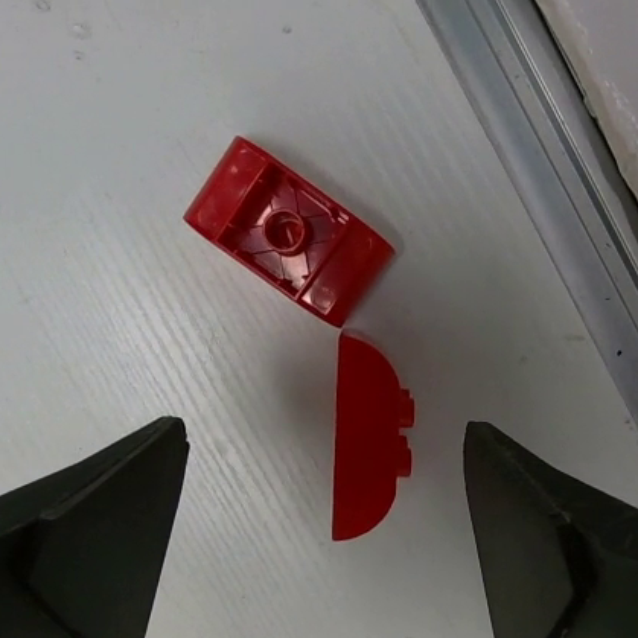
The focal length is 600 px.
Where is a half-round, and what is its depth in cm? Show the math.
Pixel: (369, 439)
Edge pixels: (371, 530), (376, 349)
Size in the image = √((376 − 371)² + (530 − 349)²) = 181 px
True size ≈ 5.6 cm
Depth = focal length × true size / size in the image = 600 × 5.6 / 181 = 18.6 cm
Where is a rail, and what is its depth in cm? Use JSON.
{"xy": [583, 256], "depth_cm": 20.1}
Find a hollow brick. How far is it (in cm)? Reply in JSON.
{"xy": [290, 229], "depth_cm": 18.1}
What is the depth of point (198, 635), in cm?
22.3
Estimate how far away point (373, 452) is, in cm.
18.0
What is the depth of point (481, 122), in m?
0.196
